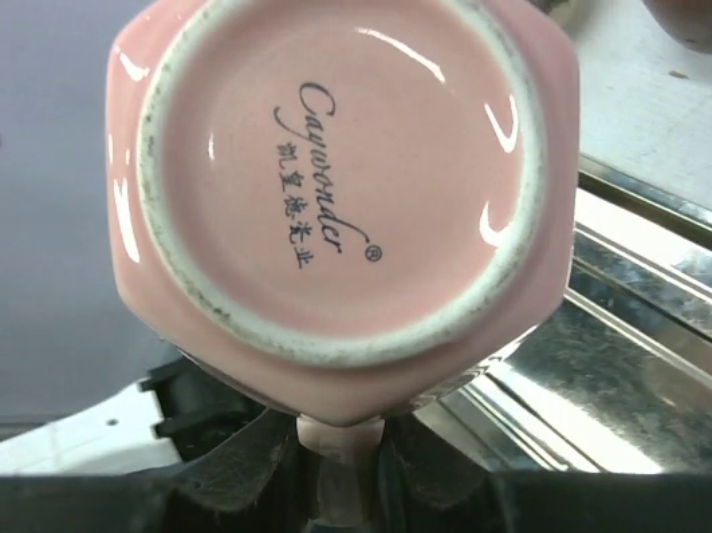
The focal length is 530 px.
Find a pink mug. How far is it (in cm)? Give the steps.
Pixel: (343, 174)
Edges: (109, 213), (573, 213)
Size in the image = 573 - 109 = 464 px
True size ~ 6.0 cm
Depth = focal length * true size / size in the image = 530 * 6.0 / 464 = 6.9 cm
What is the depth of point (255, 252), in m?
0.064
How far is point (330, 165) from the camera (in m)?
0.063
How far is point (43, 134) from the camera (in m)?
0.545
